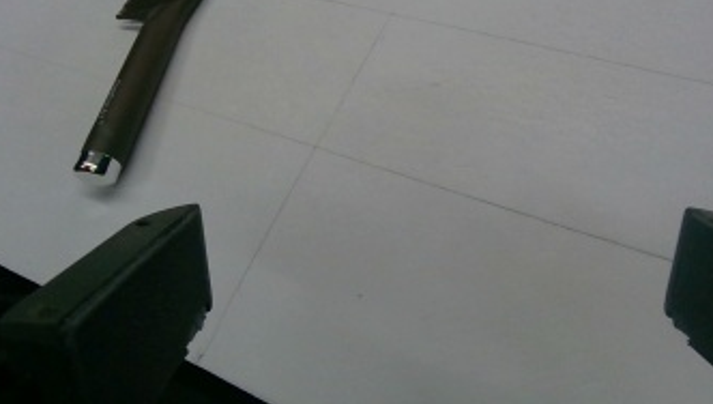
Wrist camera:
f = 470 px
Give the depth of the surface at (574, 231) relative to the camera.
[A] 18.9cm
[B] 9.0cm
A

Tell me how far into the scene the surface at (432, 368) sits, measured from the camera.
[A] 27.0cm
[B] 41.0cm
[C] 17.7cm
C

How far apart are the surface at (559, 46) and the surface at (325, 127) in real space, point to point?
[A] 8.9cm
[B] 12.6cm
B

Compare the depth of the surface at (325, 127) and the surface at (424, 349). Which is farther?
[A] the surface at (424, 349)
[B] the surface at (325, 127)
B

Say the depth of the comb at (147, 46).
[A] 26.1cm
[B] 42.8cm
A

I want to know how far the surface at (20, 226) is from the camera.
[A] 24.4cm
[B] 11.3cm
A

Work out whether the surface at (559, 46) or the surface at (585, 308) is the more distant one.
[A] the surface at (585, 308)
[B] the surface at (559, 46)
B

